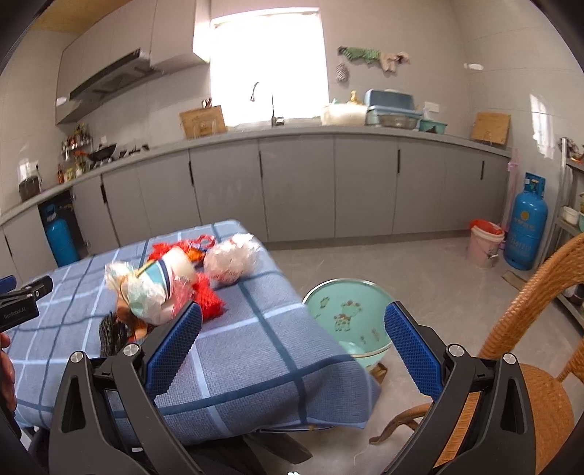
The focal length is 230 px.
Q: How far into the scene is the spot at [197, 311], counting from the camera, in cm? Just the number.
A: 10.5
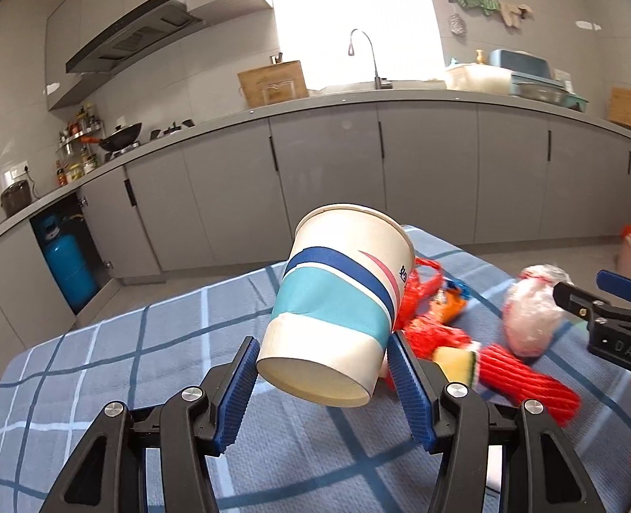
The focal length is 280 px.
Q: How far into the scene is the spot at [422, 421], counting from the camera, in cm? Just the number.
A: 6.7
